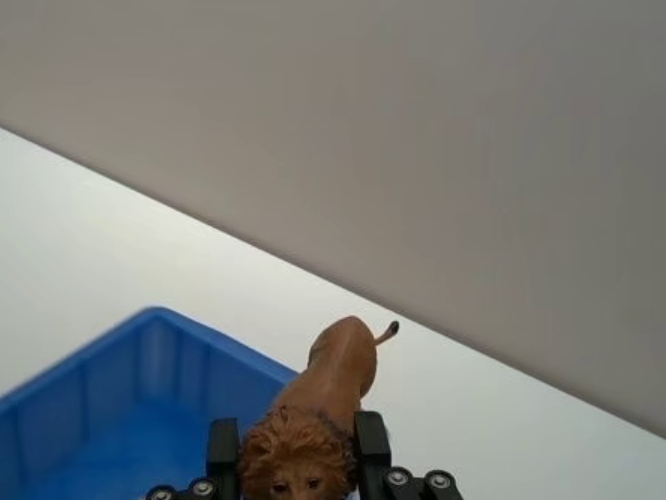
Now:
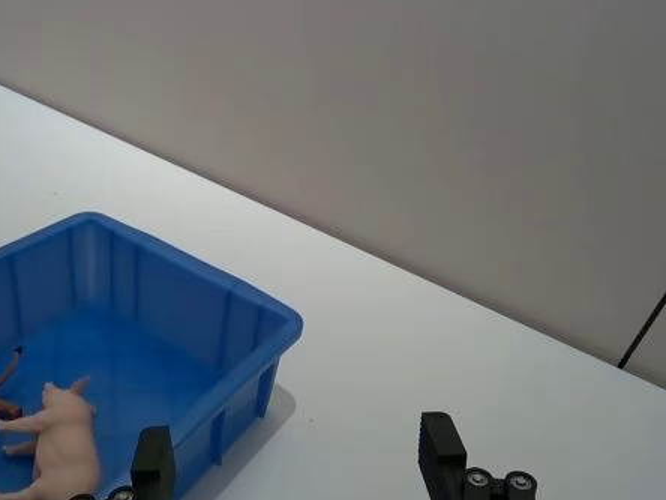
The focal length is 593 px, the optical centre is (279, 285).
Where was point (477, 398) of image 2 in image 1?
[557, 495]
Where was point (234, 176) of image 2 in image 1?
[282, 244]
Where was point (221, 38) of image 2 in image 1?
[272, 109]
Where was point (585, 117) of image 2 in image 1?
[662, 201]
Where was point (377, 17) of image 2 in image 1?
[438, 94]
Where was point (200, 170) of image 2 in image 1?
[246, 236]
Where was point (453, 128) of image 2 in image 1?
[518, 206]
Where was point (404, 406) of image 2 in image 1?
out of view
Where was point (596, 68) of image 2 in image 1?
out of view
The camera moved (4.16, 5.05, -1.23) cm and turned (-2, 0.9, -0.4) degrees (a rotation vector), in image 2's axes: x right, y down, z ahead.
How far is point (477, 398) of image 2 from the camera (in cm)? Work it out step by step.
In image 1: (557, 495)
Lens distortion: small
With the camera's turn undone = (557, 495) rotated by (2, -0.9, 0.4) degrees = (541, 472)
Disparity in y = 472 - 398 = 74 px
Pixels from centre = 472 - 285 = 187 px
Depth = (focal length × move down - pixels from centre × move ahead) / disparity = (593 × 5.05 - 187 × (-1.23)) / 74 = (2994.65 - (-230.01)) / 74 = 3224.66 / 74 = 43.6 cm
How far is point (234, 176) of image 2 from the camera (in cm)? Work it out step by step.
In image 1: (282, 244)
Lens distortion: small
With the camera's turn undone = (282, 244) rotated by (2, -0.9, 0.4) degrees = (273, 223)
Disparity in y = 223 - 176 = 47 px
Pixels from centre = 223 - 285 = -62 px
Depth = (focal length × move down - pixels from centre × move ahead) / disparity = (593 × 5.05 - (-62) × (-1.23)) / 47 = (2994.65 - 76.26) / 47 = 2918.39 / 47 = 62.1 cm
